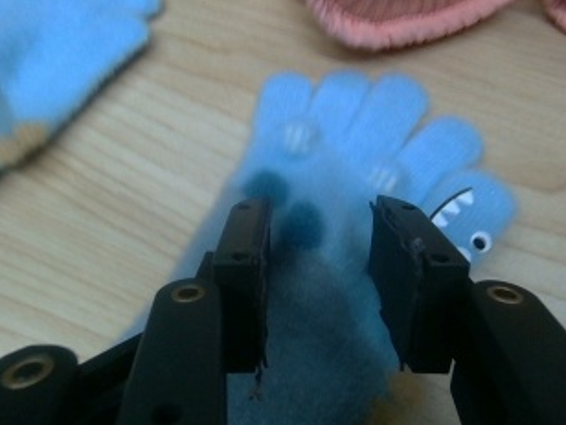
State how much farther from the camera the point at x=206, y=102 is than the bunched blue glove at x=353, y=131. A rough figure will do.
roughly 3 centimetres
State how much farther from the camera the point at x=199, y=107 is than the point at x=190, y=313. A rough figure will do.
roughly 8 centimetres
State how much farther from the camera the point at x=90, y=105 is than the point at x=451, y=346. A rough figure will do.
roughly 7 centimetres
distance from camera to the point at x=408, y=208? A rough figure will do.
roughly 9 centimetres
What's the 3D distance the point at x=451, y=346 to the bunched blue glove at x=353, y=131? A rough figure will do.
roughly 7 centimetres
